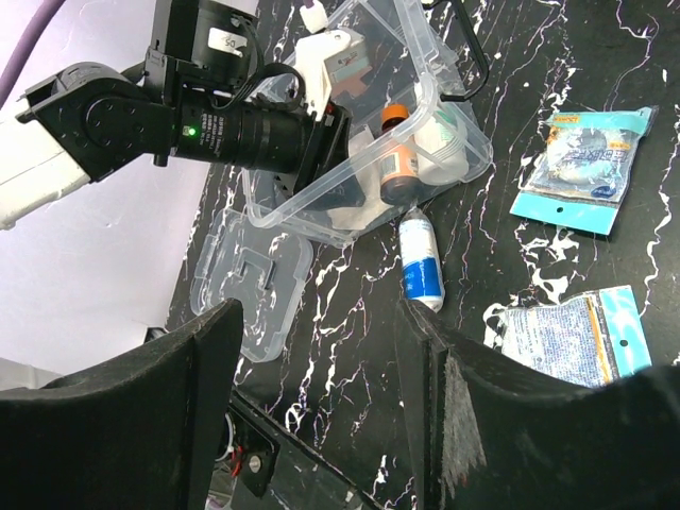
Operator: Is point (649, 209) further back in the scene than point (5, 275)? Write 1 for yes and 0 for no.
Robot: 0
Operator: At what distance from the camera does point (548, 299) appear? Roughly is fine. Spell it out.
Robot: Thirty-three centimetres
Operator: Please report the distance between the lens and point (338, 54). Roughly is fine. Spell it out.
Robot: Thirty-four centimetres
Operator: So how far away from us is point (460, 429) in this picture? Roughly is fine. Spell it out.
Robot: Seven centimetres
